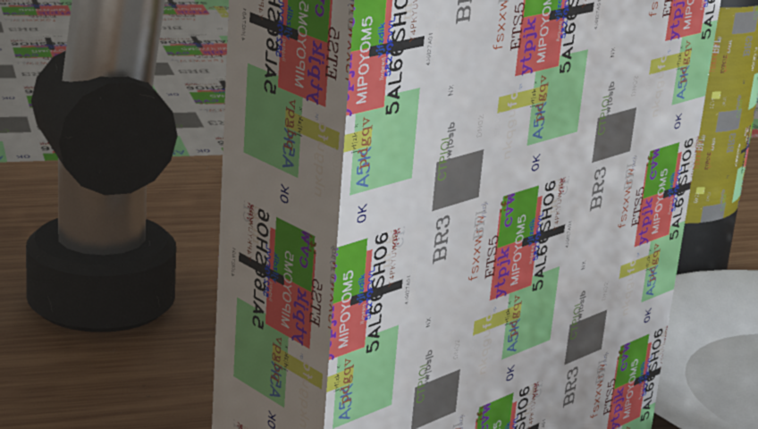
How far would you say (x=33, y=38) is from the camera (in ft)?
12.803

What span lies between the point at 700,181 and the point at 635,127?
233mm

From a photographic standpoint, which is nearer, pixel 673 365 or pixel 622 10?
pixel 622 10

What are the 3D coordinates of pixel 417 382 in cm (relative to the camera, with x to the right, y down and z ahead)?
(1.3, 5.8, 54.4)

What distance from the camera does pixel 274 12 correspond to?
489 mm

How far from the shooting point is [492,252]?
0.549 m

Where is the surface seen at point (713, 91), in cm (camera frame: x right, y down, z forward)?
(16.8, -6.2, 78.8)

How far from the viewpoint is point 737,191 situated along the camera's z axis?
2.723 ft

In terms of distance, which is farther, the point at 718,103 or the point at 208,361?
the point at 718,103

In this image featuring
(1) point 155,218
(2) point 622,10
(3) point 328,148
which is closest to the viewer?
(3) point 328,148

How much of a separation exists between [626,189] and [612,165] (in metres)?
0.016

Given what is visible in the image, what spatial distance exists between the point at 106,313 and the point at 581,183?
0.262 meters

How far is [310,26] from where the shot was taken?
478 mm

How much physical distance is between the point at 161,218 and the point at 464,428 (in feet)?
1.124

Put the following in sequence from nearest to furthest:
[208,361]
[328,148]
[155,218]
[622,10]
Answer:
[328,148], [622,10], [208,361], [155,218]

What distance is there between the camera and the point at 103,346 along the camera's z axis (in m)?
0.727

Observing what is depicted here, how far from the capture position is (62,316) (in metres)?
0.734

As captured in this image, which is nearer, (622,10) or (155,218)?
(622,10)

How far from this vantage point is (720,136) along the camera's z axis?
0.800 m

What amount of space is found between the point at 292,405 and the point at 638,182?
0.544 ft

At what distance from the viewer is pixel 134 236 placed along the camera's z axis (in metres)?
0.742

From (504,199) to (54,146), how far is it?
10.03 inches

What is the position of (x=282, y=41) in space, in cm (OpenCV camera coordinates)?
(-3.0, -5.4, 48.9)
